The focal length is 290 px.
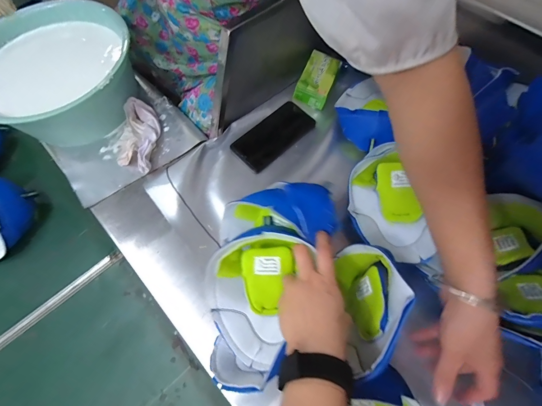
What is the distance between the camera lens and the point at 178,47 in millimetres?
599

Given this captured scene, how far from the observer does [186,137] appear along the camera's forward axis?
22.99 inches

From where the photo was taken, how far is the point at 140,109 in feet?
1.92

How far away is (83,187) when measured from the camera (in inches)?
21.47

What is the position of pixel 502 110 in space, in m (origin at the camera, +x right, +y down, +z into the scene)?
(0.328, -0.131, 0.405)

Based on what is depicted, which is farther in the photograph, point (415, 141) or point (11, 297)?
point (11, 297)

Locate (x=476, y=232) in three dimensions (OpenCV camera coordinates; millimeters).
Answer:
(196, 28, 273)

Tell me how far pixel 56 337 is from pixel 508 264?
0.67 metres

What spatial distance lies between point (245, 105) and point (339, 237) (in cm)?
31.6

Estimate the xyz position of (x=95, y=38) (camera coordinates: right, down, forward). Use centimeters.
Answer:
(-36.6, -34.3, 59.8)

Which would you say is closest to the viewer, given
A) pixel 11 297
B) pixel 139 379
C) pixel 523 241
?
pixel 523 241

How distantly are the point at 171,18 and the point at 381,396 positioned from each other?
0.67 m

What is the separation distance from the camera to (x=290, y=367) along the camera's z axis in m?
0.26

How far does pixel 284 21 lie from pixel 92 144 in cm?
48.3

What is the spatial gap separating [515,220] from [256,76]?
506 millimetres

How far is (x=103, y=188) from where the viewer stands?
54.3 centimetres

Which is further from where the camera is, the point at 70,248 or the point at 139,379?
the point at 70,248

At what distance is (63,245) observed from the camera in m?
0.53

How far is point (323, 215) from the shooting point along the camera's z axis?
1.255 feet

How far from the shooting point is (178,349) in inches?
17.58

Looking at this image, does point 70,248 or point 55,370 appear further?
point 70,248

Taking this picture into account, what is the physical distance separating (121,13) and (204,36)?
0.733ft

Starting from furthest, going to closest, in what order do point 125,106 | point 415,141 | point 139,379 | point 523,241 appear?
point 125,106, point 139,379, point 523,241, point 415,141
